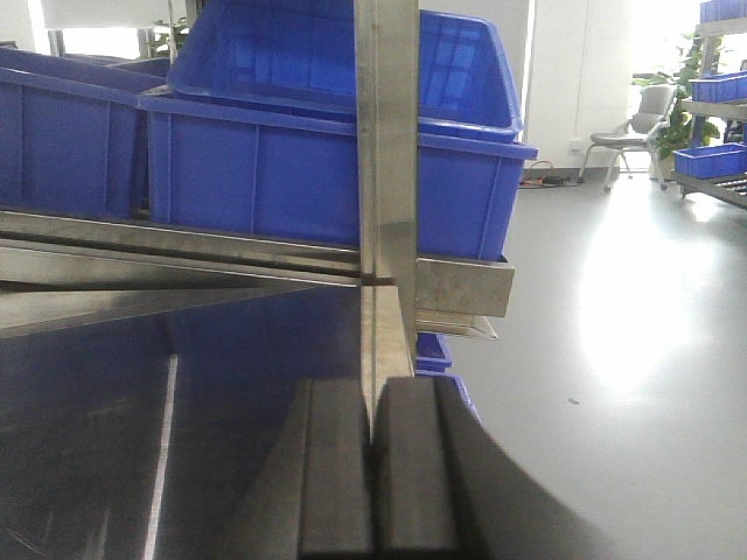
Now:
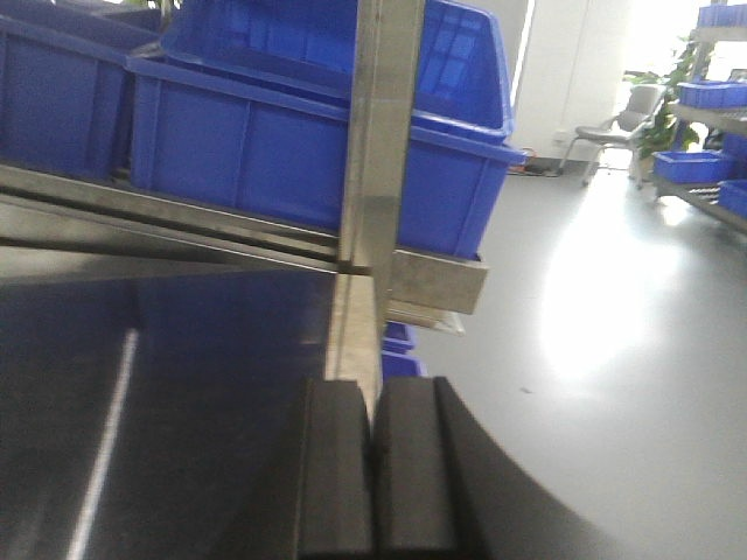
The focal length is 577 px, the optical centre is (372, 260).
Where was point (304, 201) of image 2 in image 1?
[321, 219]
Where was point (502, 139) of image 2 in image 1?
[513, 137]
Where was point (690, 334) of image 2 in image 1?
[736, 328]
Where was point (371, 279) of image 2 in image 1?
[396, 288]
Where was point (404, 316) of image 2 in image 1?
[435, 326]
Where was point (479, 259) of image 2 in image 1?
[504, 260]
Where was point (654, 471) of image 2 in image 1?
[716, 473]
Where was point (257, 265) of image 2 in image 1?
[281, 286]
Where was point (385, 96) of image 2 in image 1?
[391, 103]
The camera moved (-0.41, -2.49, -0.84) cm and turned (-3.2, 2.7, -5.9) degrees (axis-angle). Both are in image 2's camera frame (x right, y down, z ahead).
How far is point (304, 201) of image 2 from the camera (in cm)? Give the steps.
Match in image 1: (321, 219)
Lens distortion: small
Without the rotation = (321, 219) rotated by (3.2, -2.7, 5.9) degrees = (299, 180)
Shift in y = 180 - 201 = -21 px
Pixels from centre = 180 - 260 = -80 px
Depth = (focal length · move down - pixels from centre · move ahead) / shift = (577 · (-2.49) - (-80) · (-0.84)) / (-21) = (-1436.73 - 67.2) / (-21) = -1503.93 / (-21) = 71.6 cm
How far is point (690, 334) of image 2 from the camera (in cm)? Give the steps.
Match in image 1: (736, 328)
Lens distortion: small
Without the rotation = (736, 328) rotated by (3.2, -2.7, 5.9) degrees = (690, 328)
Shift in y = 328 - 334 = -6 px, too small to triangulate
Depth by eye ≈ 224.6 cm
